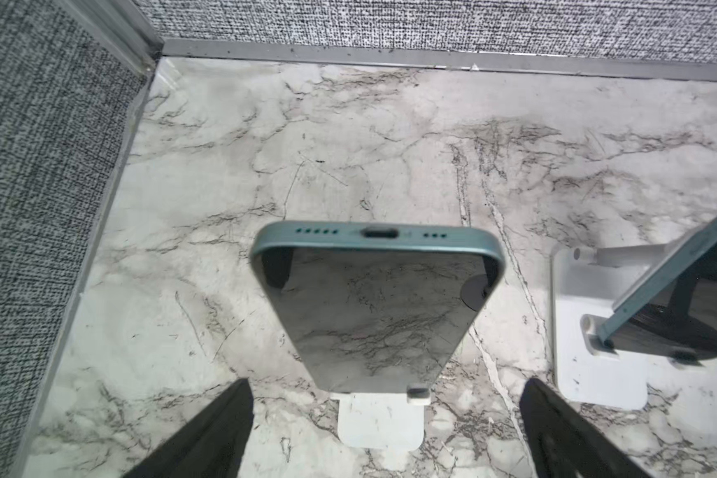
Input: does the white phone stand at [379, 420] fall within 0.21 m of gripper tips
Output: Yes.
